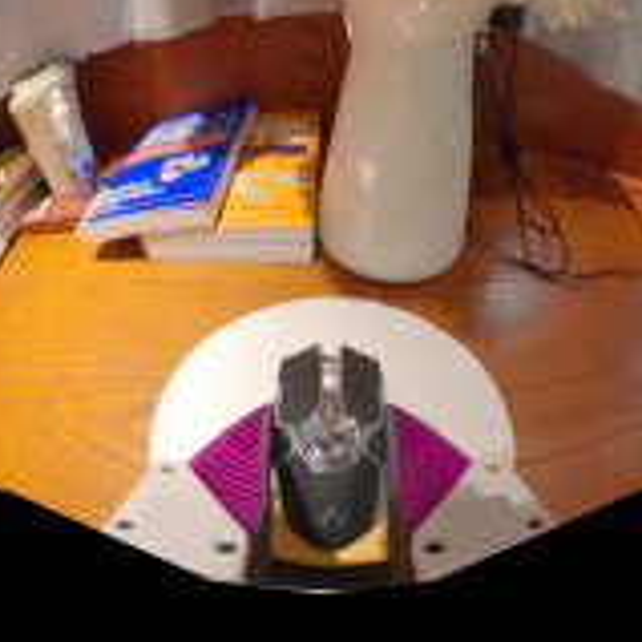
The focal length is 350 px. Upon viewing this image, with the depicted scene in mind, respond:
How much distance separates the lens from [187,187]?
0.843ft

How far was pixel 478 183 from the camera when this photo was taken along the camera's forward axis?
355 millimetres

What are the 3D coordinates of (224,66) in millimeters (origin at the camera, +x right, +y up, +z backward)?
(-117, 295, -325)

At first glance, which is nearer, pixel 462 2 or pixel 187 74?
pixel 462 2

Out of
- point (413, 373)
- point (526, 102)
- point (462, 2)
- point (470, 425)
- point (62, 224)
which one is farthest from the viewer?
point (526, 102)

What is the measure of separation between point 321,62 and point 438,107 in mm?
235

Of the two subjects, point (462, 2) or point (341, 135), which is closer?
point (462, 2)

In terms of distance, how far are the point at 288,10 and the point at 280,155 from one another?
145mm

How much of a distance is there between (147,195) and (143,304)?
0.09m

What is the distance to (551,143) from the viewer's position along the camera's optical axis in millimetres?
379

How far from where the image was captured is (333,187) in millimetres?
245

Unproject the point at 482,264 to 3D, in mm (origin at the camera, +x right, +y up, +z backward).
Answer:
(142, 46, -286)

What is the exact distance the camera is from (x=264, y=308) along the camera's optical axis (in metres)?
0.27

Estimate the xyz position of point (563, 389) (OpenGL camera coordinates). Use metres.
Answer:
(0.180, -0.058, -0.216)

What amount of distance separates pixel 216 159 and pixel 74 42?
244 millimetres

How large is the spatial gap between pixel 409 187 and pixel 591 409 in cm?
21.9

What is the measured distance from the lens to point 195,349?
0.24m

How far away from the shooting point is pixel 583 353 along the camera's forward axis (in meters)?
0.23

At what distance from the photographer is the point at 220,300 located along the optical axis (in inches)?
10.64

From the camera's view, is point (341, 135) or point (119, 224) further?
point (119, 224)

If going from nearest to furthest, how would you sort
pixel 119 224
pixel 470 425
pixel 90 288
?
pixel 470 425 < pixel 119 224 < pixel 90 288

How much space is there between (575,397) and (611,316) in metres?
0.11

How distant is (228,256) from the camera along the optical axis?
28.6 centimetres
